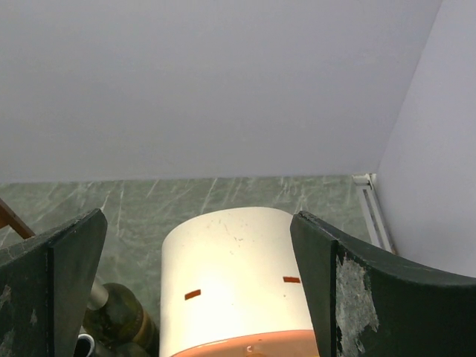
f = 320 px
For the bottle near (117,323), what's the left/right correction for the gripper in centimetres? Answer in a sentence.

Lining my fingers up with the bottle near (117,323) takes a sideways move of 11.2 cm to the left.

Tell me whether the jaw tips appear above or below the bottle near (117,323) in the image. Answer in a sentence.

The jaw tips appear above the bottle near (117,323) in the image.

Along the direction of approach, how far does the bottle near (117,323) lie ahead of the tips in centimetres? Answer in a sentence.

Along where the gripper points, the separation between its tips and the bottle near (117,323) is 3.9 cm.

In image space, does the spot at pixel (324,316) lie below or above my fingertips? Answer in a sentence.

In the image, the spot at pixel (324,316) is below the fingertips.

